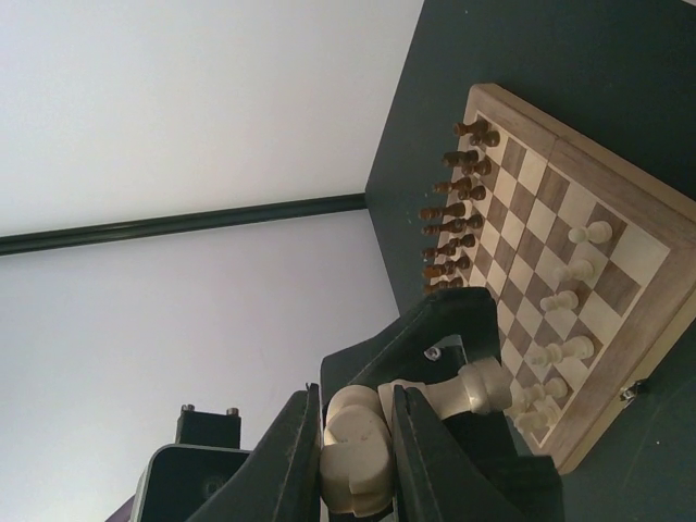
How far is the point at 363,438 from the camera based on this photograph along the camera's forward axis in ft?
0.286

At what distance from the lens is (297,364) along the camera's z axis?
85.5 cm

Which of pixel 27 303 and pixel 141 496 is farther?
pixel 27 303

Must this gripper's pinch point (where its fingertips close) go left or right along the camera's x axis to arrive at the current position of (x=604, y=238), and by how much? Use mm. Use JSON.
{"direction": "right", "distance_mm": 182}

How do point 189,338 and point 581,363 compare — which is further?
point 189,338

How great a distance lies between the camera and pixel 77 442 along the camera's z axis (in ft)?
2.465

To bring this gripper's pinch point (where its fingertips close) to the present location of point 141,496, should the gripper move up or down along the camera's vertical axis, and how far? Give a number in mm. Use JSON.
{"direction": "down", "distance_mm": 38}

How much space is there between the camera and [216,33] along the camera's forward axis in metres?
0.574

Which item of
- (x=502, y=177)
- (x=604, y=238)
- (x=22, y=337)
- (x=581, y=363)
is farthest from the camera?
(x=22, y=337)

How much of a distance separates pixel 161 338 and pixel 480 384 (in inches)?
33.21

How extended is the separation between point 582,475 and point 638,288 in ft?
0.729

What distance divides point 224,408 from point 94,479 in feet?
0.792

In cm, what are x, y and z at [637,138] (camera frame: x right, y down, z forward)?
(20.6, -8.6, 29.4)

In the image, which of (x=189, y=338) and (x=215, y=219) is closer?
(x=189, y=338)

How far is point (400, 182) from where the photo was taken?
0.742m

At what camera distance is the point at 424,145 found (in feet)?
2.057

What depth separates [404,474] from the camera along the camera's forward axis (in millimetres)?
70

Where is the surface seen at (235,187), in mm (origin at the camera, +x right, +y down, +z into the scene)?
(-228, -158, 897)

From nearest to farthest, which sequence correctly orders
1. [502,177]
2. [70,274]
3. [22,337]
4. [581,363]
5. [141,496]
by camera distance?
[141,496]
[581,363]
[502,177]
[22,337]
[70,274]

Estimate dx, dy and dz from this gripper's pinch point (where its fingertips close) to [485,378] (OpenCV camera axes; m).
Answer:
(0.036, -0.002, 0.019)

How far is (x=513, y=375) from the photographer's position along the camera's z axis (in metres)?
0.445

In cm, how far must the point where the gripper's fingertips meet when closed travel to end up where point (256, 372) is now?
78.7

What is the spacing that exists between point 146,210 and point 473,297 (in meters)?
0.916

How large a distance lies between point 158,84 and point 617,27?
1.899 feet

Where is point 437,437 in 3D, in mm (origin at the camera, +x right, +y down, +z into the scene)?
(15, 28, 67)

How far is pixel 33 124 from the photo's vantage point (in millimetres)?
639

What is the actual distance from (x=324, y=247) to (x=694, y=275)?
772 mm
